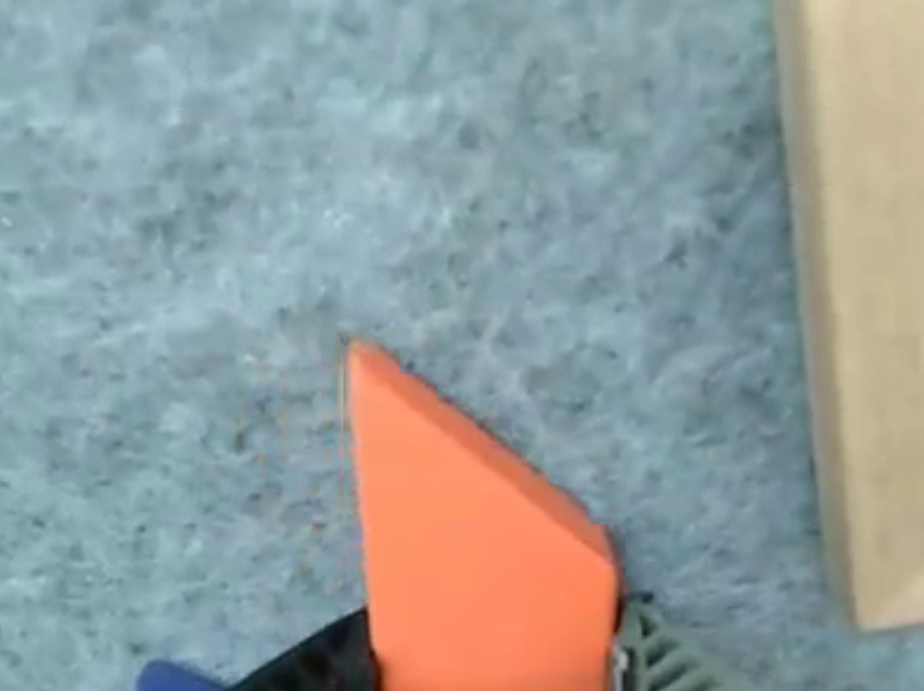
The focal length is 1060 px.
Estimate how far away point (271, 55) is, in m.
0.084
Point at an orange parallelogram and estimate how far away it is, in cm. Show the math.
Position in the image: (492, 586)
Opposite edges: (369, 615), (617, 590)
Span in pixels = √((617 - 369)² + (615 - 590)²) = 249 px
Actual span ≈ 2.5 cm
Depth = focal length · actual span / span in pixels = 1060 · 2.5 / 249 = 10.6 cm
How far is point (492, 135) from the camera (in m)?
0.088
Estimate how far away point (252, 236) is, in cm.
9.3
